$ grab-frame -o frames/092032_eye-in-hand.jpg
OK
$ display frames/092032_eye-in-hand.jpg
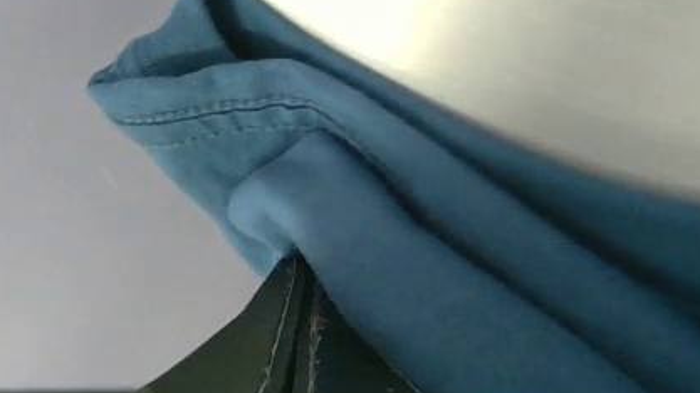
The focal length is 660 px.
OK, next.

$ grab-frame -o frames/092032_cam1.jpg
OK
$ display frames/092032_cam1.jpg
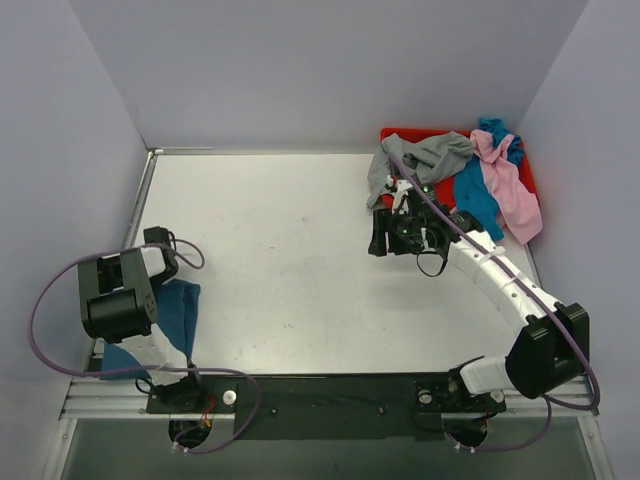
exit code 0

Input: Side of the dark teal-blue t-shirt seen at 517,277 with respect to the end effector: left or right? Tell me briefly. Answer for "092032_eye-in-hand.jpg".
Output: The dark teal-blue t-shirt seen at 517,277? right.
